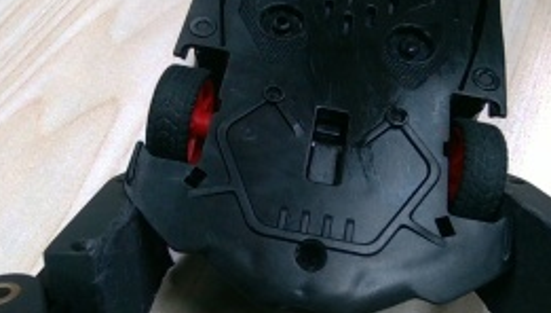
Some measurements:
[INFO] pixel (x=127, y=75) range from camera: 0.137 m
[INFO] pixel (x=216, y=189) distance from viewpoint: 0.075 m
[INFO] measured distance pixel (x=22, y=174) to pixel (x=138, y=250): 0.064 m
[INFO] pixel (x=104, y=191)/pixel (x=22, y=174) closer to camera: pixel (x=104, y=191)
[INFO] distance pixel (x=216, y=189) to pixel (x=104, y=191): 0.023 m
[INFO] pixel (x=193, y=83) ↔ pixel (x=127, y=75) distance: 0.067 m
[INFO] depth at pixel (x=351, y=159): 0.076 m
[INFO] pixel (x=138, y=250) distance to camera: 0.078 m
